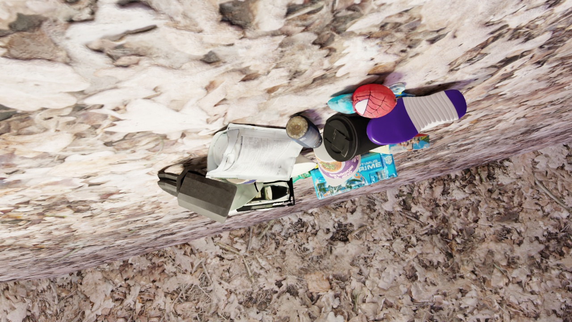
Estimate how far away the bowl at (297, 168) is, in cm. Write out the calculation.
Endpoints: (256, 180), (316, 163)
Actual span ~ 17.6 cm
Span in the image = sqrt((316 - 256)**2 + (180 - 163)**2) = 62 px
Focal length ~ 410 px
Depth = focal length * actual span / span in the image = 410 * 17.6 / 62 = 116.4 cm
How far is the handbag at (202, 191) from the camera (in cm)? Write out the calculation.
Endpoints: (157, 174), (231, 205)
Actual span ~ 20.3 cm
Span in the image = sqrt((231 - 157)**2 + (205 - 174)**2) = 80 px
Depth = focal length * actual span / span in the image = 410 * 20.3 / 80 = 104.0 cm
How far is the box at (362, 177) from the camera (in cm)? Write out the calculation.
Endpoints: (313, 185), (394, 161)
Actual span ~ 25.0 cm
Span in the image = sqrt((394 - 313)**2 + (185 - 161)**2) = 84 px
Depth = focal length * actual span / span in the image = 410 * 25.0 / 84 = 122.0 cm
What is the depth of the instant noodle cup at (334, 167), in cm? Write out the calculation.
Endpoints: (313, 149), (359, 167)
Actual span ~ 13.0 cm
Span in the image = sqrt((359 - 313)**2 + (167 - 149)**2) = 49 px
Depth = focal length * actual span / span in the image = 410 * 13.0 / 49 = 108.8 cm
